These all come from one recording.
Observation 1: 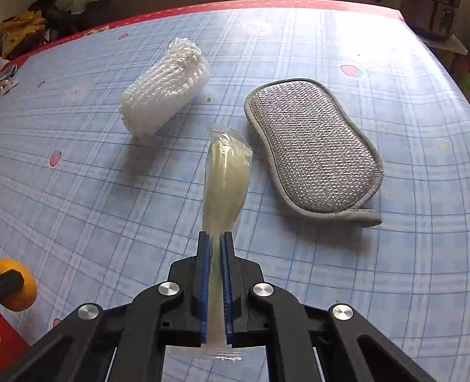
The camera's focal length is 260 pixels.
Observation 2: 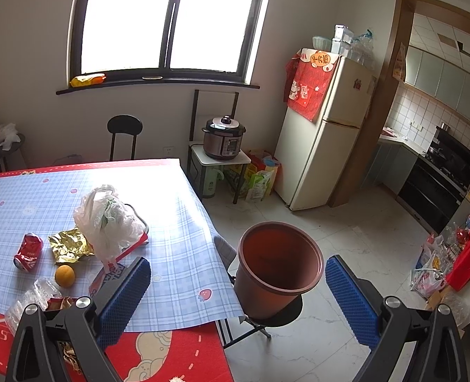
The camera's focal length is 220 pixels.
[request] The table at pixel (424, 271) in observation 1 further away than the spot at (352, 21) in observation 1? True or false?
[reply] False.
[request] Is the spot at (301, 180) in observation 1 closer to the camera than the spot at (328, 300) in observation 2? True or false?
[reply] True.
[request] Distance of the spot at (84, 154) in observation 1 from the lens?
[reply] 11.3 in.
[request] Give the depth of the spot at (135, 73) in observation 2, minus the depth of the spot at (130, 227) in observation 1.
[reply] 41.6 in.
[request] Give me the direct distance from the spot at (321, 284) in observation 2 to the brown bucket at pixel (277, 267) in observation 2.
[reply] 31.6 in.
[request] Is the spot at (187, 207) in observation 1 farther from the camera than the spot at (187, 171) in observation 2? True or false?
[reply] False.
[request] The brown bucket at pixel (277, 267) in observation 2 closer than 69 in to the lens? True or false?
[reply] True.
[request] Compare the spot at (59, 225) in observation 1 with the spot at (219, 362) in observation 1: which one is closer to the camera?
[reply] The spot at (219, 362) in observation 1.
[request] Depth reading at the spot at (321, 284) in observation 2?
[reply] 50.8 in.
